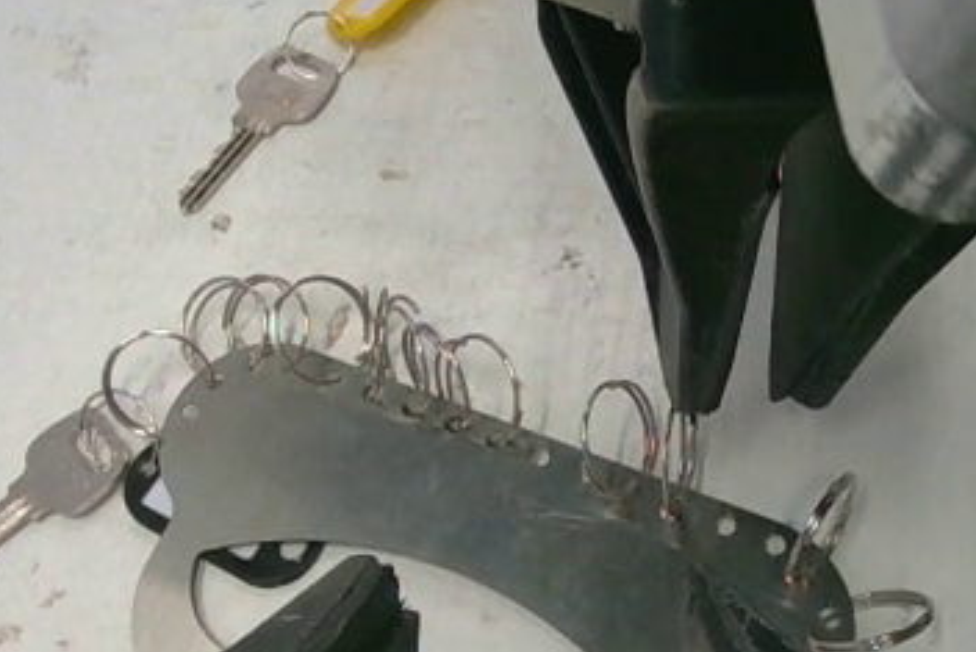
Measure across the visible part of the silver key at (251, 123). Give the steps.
Actual size: about 5.1 cm
Edges: (177, 197), (317, 58)
Apparent size = sqrt((317 - 177)^2 + (197 - 58)^2) = 197 px
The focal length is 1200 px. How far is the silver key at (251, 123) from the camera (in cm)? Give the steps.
Distance = focal length * actual size / apparent size = 1200 * 5.1 / 197 = 31.1 cm
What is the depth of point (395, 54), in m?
0.30
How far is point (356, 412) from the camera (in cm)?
26.0
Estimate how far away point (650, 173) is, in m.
0.15
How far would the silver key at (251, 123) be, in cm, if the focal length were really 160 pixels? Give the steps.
Distance = focal length * actual size / apparent size = 160 * 5.1 / 197 = 4.1 cm
